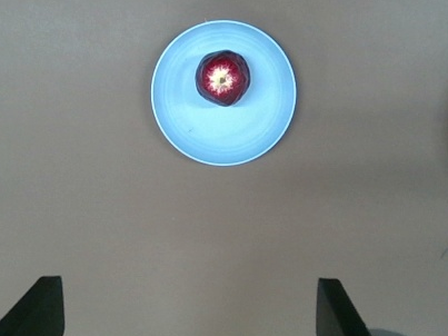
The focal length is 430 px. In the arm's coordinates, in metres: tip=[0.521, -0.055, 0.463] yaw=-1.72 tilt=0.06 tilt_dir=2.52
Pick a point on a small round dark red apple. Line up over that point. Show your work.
Small round dark red apple: pixel (221, 71)
Where the gripper would land: (219, 137)
Gap right in the picture: about 0.007 m
Gap up in the picture: about 0.092 m
Picture right, in the arm's axes = (cos(yaw), sin(yaw)) = (cos(-1.72), sin(-1.72)) = (-0.149, -0.989)
Picture up, in the arm's axes = (-sin(yaw), cos(yaw)) = (0.989, -0.149)
Move = gap right * picture right + gap up * picture up = 0.007 * (-0.149, -0.989) + 0.092 * (0.989, -0.149) = (0.090, -0.021) m
Target = tip + move = (0.521, -0.055) + (0.090, -0.021) = (0.611, -0.076) m
Length of the move = sqrt(0.090^2 + (-0.021)^2) = 0.092 m
Lined up before the move (within 0.02 m)? 0.092 >= 0.02, so no
